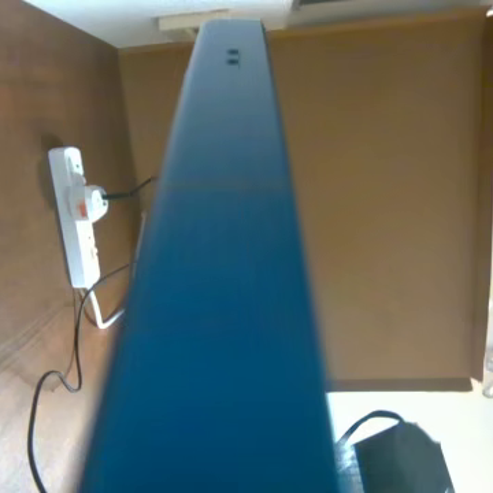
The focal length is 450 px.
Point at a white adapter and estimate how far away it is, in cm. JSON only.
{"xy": [81, 204], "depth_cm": 61.8}
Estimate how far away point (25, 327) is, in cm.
53.2
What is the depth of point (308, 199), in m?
0.99
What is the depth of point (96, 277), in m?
0.70
